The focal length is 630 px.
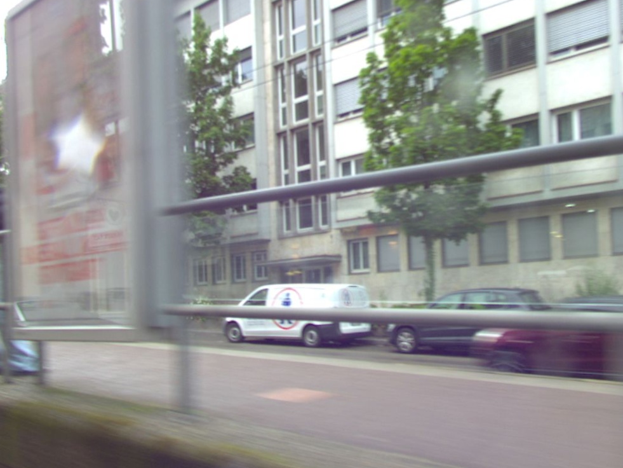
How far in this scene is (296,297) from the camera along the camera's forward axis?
2.17m

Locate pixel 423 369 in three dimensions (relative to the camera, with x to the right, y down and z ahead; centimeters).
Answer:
(204, 241, 1140)

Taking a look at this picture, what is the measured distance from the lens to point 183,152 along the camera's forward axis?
2.87m

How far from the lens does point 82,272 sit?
123 inches

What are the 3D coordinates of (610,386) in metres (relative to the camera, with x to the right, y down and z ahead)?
(4.42, 2.18, 9.21)

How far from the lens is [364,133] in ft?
6.75

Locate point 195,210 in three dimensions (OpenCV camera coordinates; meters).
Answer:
(-0.49, -0.09, 2.69)

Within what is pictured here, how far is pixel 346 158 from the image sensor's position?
5.93ft

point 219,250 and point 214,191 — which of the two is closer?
point 214,191

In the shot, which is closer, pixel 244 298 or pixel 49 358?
pixel 244 298

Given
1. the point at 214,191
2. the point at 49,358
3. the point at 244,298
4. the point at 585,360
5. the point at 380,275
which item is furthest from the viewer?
the point at 585,360

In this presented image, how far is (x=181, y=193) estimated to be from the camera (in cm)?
268

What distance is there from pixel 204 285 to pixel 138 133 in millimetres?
773

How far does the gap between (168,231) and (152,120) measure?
483 mm

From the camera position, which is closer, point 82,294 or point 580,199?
point 82,294

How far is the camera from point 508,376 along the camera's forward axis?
10.3 meters

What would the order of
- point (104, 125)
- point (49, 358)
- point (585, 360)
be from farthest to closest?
1. point (585, 360)
2. point (49, 358)
3. point (104, 125)

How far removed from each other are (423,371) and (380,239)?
9781mm

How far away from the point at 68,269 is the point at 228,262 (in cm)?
116

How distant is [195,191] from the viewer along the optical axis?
2.58 metres

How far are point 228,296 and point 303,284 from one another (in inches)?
11.4

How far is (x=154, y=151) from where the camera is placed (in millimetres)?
2799

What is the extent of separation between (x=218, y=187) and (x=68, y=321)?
1289 millimetres
